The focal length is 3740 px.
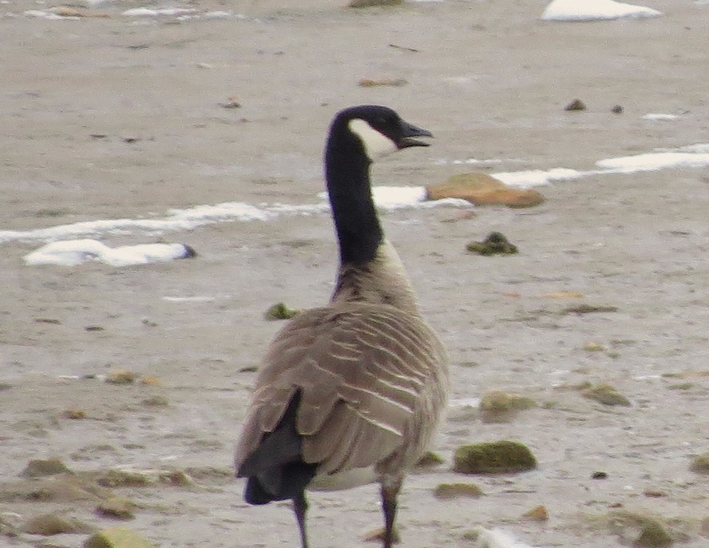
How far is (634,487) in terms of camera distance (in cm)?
1197

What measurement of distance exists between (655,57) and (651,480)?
50.9ft

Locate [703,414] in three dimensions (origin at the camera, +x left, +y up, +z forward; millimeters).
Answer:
(-1259, -509, 13518)

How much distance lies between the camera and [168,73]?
27.4 m

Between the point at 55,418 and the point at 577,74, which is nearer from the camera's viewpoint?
the point at 55,418

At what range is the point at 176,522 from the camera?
11.2 metres

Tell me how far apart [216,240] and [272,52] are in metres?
10.1

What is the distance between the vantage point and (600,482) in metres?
12.1

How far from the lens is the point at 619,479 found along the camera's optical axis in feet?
39.8

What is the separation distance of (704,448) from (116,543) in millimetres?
3159

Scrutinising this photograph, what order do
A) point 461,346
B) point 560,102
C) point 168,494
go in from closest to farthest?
point 168,494 < point 461,346 < point 560,102

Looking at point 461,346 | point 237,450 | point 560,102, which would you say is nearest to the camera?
point 237,450

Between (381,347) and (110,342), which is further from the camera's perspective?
(110,342)

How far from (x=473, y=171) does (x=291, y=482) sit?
11.7 metres

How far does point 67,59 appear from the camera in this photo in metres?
28.8

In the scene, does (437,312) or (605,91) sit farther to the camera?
(605,91)

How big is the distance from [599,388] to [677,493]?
192 cm

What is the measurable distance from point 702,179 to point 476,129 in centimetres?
312

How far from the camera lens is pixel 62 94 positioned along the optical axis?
26184 millimetres

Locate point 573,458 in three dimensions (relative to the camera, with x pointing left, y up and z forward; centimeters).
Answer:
(-74, -62, 1258)

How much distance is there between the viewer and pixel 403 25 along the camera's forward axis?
30.3 m

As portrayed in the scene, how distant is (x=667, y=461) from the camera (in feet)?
41.0

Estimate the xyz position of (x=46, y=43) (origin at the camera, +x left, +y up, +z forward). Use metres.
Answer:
(2.48, 1.85, 30.11)
